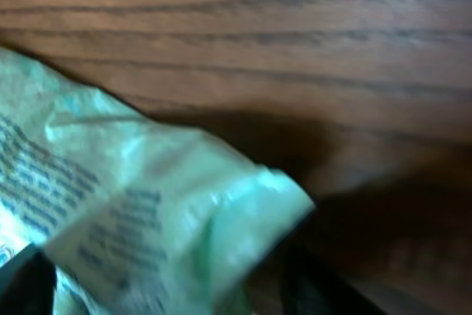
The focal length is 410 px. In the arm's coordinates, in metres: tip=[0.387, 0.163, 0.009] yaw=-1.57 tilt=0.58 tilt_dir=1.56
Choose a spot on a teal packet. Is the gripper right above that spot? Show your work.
Teal packet: at (154, 214)
Spot straight below the gripper: (177, 266)
Gap right in the picture: about -0.003 m
Gap up in the picture: about 0.018 m
Picture right, in the arm's axes = (cos(yaw), sin(yaw)) = (cos(-1.57), sin(-1.57)) = (0.001, -1.000)
Picture up, in the arm's axes = (-sin(yaw), cos(yaw)) = (1.000, 0.001)
Move = gap right * picture right + gap up * picture up = -0.003 * (0.001, -1.000) + 0.018 * (1.000, 0.001) = (0.018, 0.003) m
Target = tip + move = (0.387, 0.163) + (0.018, 0.003) = (0.405, 0.166) m
Length of the move = sqrt(0.018^2 + 0.003^2) = 0.018 m
Lined up (within 0.02 m)? 0.018 < 0.02, so yes
